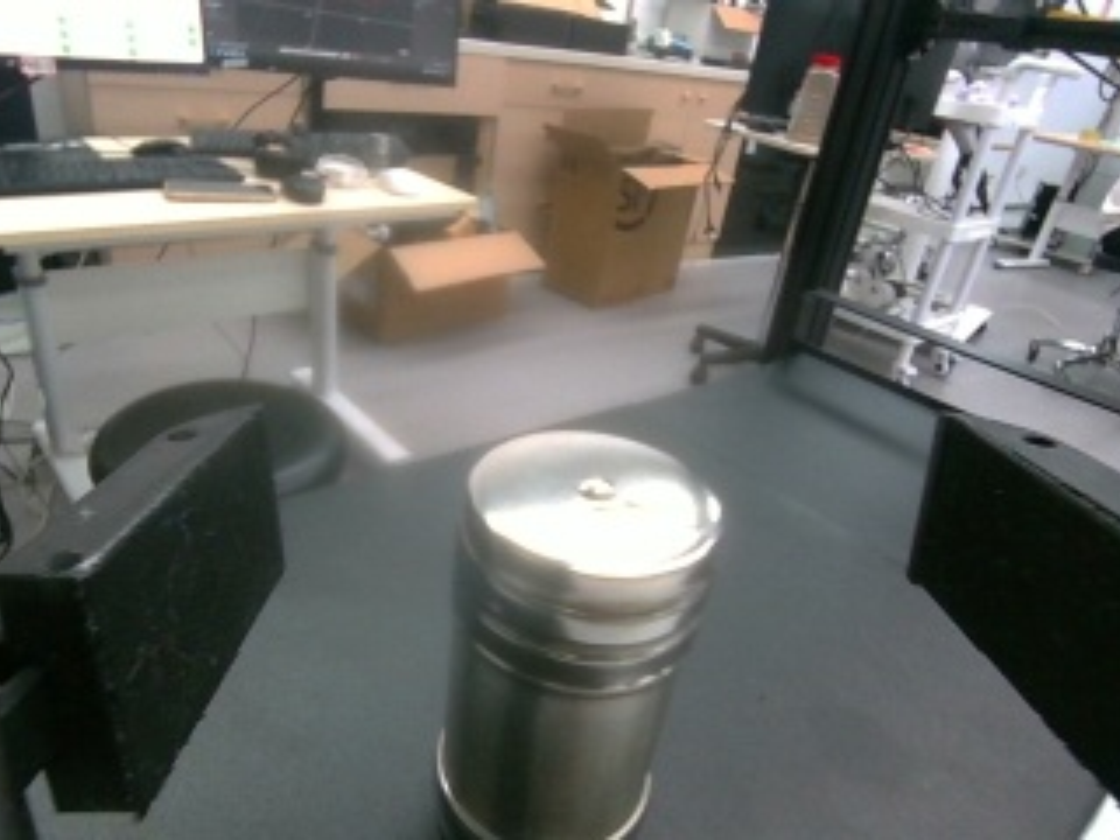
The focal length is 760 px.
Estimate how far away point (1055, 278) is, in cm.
402.1
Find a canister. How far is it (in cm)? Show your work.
Location: (575, 638)
Edges: (456, 623), (681, 656)
Apparent size = √((681 − 456)² + (656 − 623)²) = 227 px
Physical size ≈ 3.5 cm
Depth = focal length × physical size ÷ apparent size = 760 × 3.5 ÷ 227 = 11.7 cm
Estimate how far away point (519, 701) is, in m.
0.117
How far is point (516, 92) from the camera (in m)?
2.596
